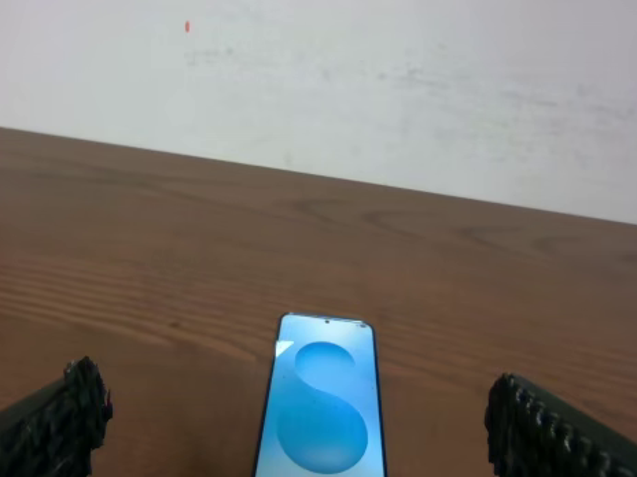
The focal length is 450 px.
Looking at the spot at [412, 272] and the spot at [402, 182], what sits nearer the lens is the spot at [412, 272].
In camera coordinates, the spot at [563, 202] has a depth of 62.5 cm.
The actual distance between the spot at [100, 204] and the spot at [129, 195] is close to 3.6 cm.
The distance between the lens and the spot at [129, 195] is 50.1 cm.
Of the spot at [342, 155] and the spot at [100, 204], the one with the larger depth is the spot at [342, 155].
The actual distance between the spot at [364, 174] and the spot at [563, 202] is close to 27.6 cm.
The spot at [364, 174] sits 62.1 cm from the camera.
